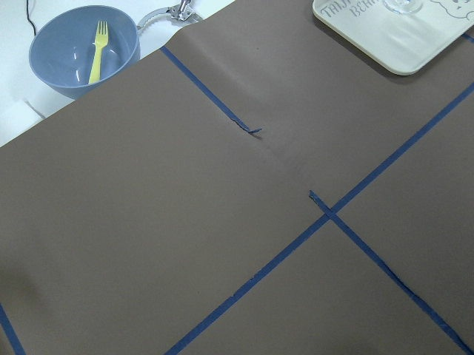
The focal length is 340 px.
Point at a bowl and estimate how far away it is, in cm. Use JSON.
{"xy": [61, 49], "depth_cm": 64.9}
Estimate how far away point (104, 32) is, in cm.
66.7
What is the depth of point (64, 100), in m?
0.668
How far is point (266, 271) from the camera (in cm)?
43.4
